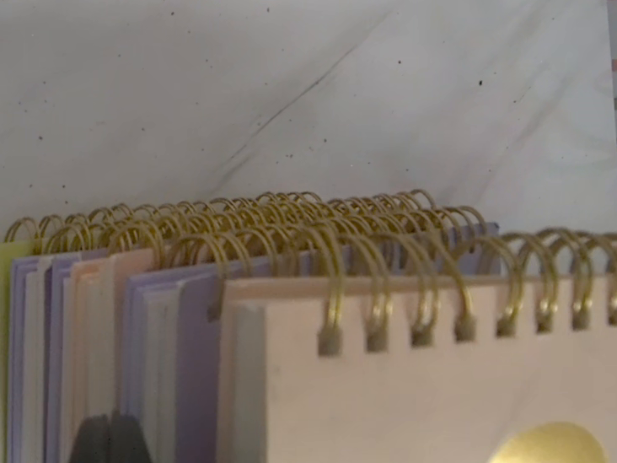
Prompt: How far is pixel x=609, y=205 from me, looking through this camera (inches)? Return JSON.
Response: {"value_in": 24.9}

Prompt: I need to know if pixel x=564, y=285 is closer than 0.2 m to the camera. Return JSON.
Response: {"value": true}

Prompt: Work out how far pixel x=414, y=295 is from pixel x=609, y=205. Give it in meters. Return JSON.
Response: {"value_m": 0.591}

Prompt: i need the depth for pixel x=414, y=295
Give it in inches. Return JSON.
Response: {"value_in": 3.7}

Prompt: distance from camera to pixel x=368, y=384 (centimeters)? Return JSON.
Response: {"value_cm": 9.3}

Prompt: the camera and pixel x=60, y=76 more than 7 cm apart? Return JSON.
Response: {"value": true}

